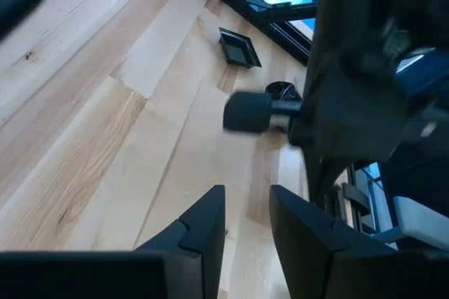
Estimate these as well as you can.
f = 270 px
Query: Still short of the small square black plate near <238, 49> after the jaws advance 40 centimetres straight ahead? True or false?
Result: false
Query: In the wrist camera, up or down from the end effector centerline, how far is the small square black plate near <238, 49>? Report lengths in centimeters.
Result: up by 6.3 centimetres
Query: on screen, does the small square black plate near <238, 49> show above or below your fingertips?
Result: above
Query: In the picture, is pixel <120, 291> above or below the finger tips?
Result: below
